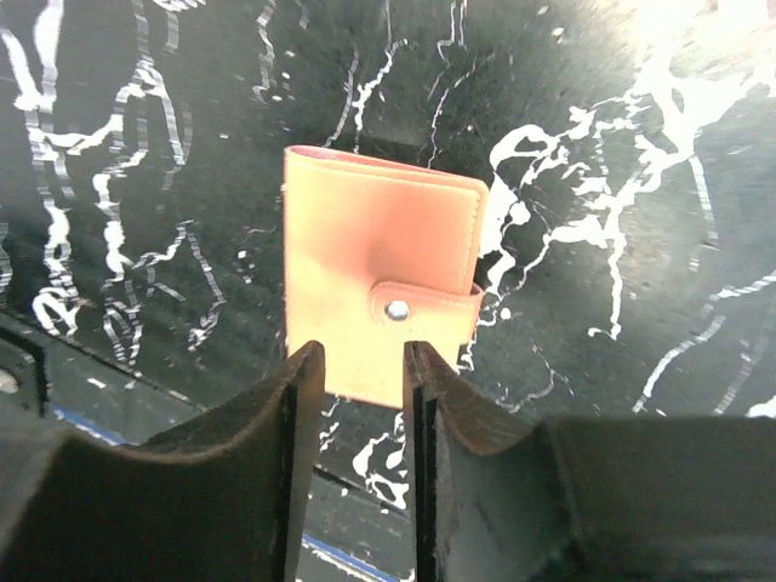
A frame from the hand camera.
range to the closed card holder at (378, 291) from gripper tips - 3.8 centimetres
